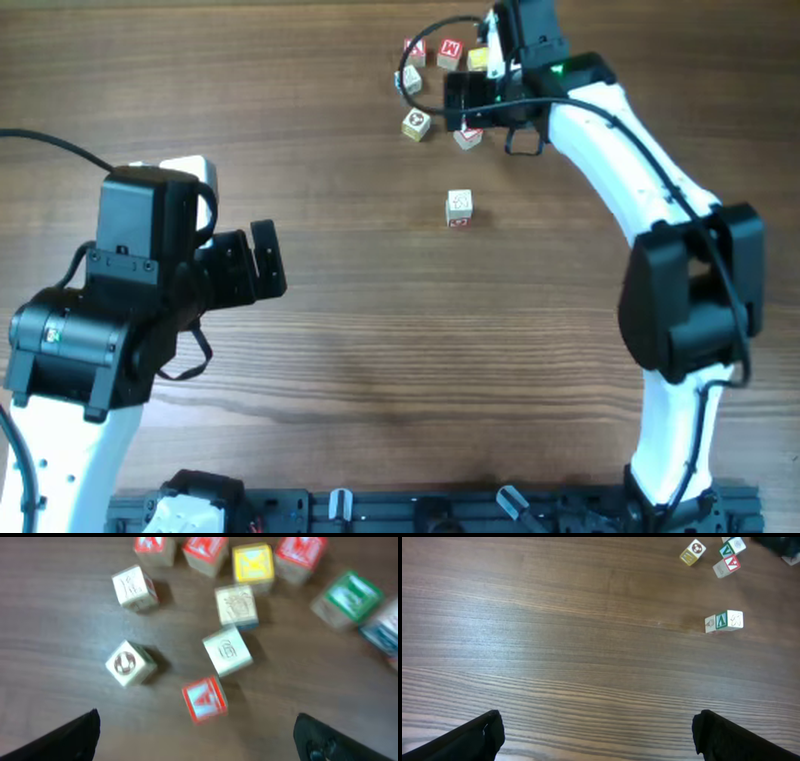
lateral delta fingertips to the green cube @ x=351, y=596
Answer in mm.
=> right by 120mm
Give the distance from the end effector fingertips to the yellow cube @ x=253, y=562. Answer in mm.
=> 141mm
Up or down, going by the wrist camera, to point the end effector at the green cube @ x=351, y=596?
=> up
